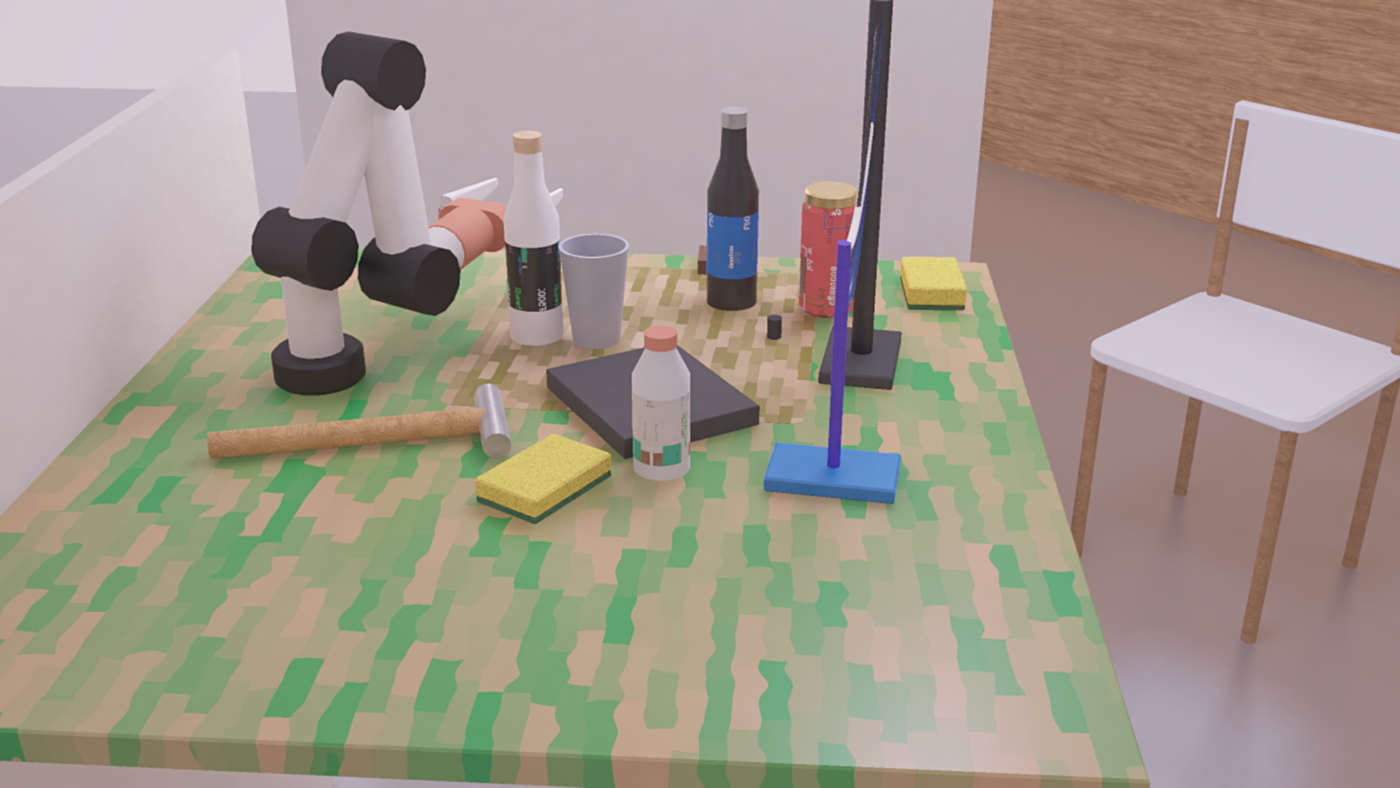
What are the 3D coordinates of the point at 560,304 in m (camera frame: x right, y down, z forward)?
(-0.155, -0.099, 1.638)

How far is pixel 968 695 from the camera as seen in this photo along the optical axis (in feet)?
3.532

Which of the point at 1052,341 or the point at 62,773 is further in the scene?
the point at 1052,341

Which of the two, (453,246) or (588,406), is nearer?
(588,406)

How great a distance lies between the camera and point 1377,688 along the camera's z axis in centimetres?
255.8

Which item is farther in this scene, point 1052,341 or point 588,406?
point 1052,341

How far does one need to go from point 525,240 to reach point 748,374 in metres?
0.279

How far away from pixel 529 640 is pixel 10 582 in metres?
0.439

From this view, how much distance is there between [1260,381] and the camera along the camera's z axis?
2.601 metres

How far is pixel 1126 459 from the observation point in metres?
3.306

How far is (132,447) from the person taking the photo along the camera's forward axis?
1.417 m

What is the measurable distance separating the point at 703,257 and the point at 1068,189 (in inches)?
137.75

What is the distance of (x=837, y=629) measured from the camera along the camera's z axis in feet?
3.775

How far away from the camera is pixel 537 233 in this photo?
1.581 metres

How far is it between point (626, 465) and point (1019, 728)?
1.592ft

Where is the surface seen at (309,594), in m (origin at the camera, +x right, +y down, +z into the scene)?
(-0.316, 0.162, 1.191)

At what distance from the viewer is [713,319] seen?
170.5 centimetres

